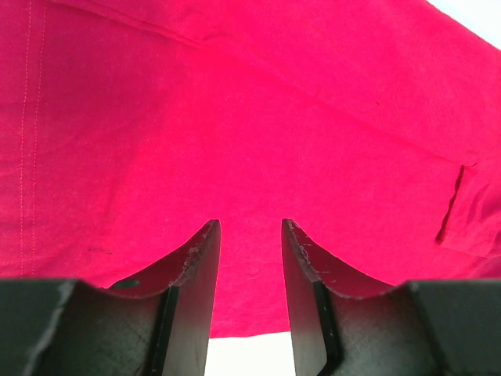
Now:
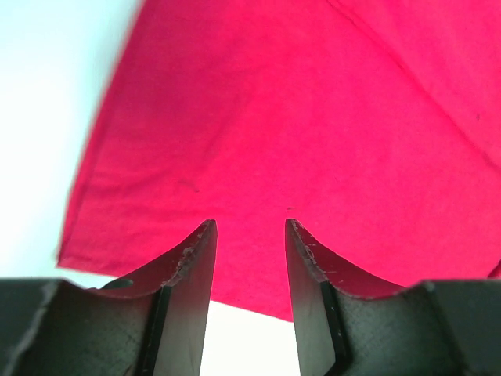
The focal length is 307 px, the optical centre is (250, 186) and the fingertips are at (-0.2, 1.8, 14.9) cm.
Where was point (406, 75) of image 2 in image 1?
[289, 88]
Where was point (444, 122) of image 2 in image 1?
[342, 118]
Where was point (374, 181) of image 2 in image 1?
[290, 191]
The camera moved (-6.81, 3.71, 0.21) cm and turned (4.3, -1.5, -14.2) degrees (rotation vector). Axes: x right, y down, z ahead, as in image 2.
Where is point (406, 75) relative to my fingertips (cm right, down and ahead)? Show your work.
Same point in image 1: (289, 88)
Lens distortion: small
Corrected for the turn = (289, 88) rotated by (-4.3, 1.5, 14.2) degrees = (316, 125)
Disparity in x = 316 - 406 = -90 px
Pixels from centre = 316 - 250 = 66 px
Depth = (focal length · move right - pixels from centre · move ahead) / disparity = (307 · (-6.81) - 66 · 0.21) / (-90) = (-2090.67 - 13.86) / (-90) = -2104.53 / (-90) = 23.4 cm
Right of the camera ≈ 12.2 cm
Down from the camera ≈ -8.5 cm
Offset = (right, down, depth) - fingertips = (12.2, -8.5, 23.4) - (-0.2, 1.8, 14.9) = (12.4, -10.3, 8.5) cm
Is that point where the fingertips would close? no
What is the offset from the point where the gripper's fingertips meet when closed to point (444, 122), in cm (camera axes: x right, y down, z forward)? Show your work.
Same point in image 1: (342, 118)
Lens distortion: small
Corrected for the turn = (342, 118) rotated by (-4.3, 1.5, 14.2) degrees = (361, 167)
Disparity in x = 361 - 444 = -83 px
Pixels from centre = 361 - 250 = 111 px
Depth = (focal length · move right - pixels from centre · move ahead) / disparity = (307 · (-6.81) - 111 · 0.21) / (-83) = (-2090.67 - 23.31) / (-83) = -2113.98 / (-83) = 25.5 cm
Right of the camera ≈ 16.5 cm
Down from the camera ≈ -5.3 cm
Offset = (right, down, depth) - fingertips = (16.5, -5.3, 25.5) - (-0.2, 1.8, 14.9) = (16.7, -7.1, 10.6) cm
Is that point where the fingertips would close? no
